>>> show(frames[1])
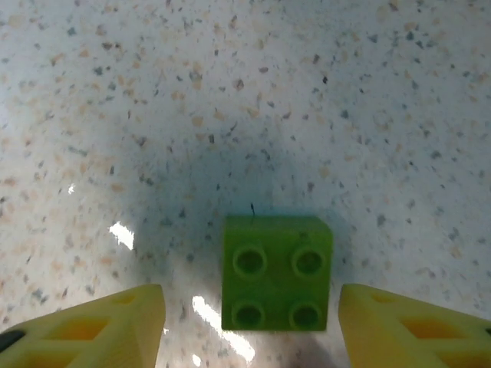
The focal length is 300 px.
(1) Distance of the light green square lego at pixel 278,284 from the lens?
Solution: The depth is 8.6 cm.
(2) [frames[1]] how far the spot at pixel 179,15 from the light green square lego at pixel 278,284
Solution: Just about 8.7 cm.
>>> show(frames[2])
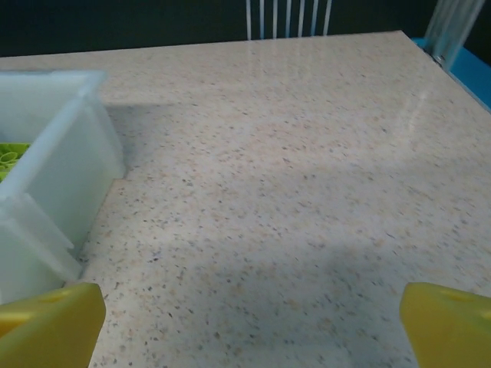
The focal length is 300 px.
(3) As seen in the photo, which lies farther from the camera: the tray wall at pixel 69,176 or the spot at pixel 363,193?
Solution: The spot at pixel 363,193.
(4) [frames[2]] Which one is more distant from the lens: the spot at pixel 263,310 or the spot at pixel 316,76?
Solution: The spot at pixel 316,76 lies farther out.
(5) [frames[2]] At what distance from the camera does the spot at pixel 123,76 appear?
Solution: Its depth is about 37.6 cm.
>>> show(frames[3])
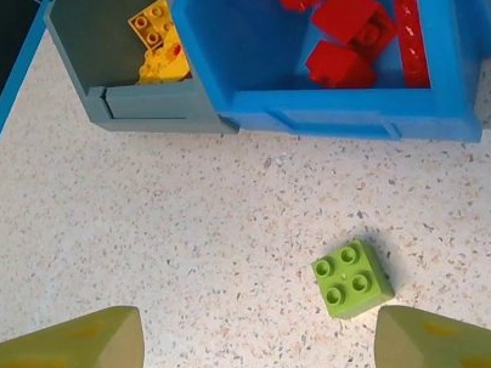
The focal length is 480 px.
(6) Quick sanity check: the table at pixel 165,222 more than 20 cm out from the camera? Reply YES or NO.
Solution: YES
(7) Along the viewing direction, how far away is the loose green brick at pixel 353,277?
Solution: Its depth is about 24.8 cm.
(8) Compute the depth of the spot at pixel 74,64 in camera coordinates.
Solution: Somewhere near 36.5 cm.
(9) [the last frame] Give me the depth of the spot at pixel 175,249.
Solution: It's roughly 36.4 cm from the lens.
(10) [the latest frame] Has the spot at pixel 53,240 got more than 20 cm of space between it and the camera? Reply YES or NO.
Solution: YES
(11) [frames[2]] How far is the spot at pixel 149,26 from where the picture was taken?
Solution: The spot at pixel 149,26 sits about 41.4 cm away.
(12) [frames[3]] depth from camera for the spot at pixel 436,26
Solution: It's 18.4 cm away.
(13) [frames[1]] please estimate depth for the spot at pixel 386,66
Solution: Maybe 9.7 cm.
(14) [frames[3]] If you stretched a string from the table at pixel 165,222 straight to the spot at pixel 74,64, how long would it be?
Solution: ~14.2 cm
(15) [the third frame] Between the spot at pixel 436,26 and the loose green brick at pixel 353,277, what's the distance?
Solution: Approximately 13.0 cm.
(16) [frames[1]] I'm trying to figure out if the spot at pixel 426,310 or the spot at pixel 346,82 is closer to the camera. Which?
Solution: The closer one is the spot at pixel 426,310.
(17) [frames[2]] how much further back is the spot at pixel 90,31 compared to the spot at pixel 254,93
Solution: The spot at pixel 90,31 is 7.6 cm farther back.
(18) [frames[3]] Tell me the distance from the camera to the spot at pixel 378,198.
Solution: The camera is 27.8 cm from the spot at pixel 378,198.
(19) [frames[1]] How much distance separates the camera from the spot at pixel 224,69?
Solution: Around 9.6 cm.
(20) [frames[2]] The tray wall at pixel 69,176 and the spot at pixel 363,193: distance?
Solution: 20.9 cm or so.
